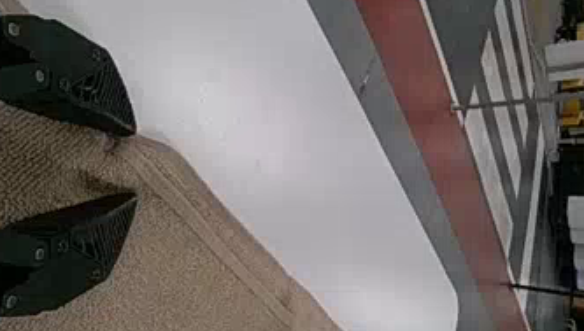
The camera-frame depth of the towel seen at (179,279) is 0.7ft.
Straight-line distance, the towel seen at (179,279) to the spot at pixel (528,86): 22.5ft.
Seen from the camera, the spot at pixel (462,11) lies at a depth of 11.7ft.
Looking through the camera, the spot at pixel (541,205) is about 20.9ft away.
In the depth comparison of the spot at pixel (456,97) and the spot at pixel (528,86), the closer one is the spot at pixel (456,97).
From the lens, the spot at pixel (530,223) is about 18.7ft away.
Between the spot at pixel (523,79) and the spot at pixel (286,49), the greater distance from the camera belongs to the spot at pixel (523,79).
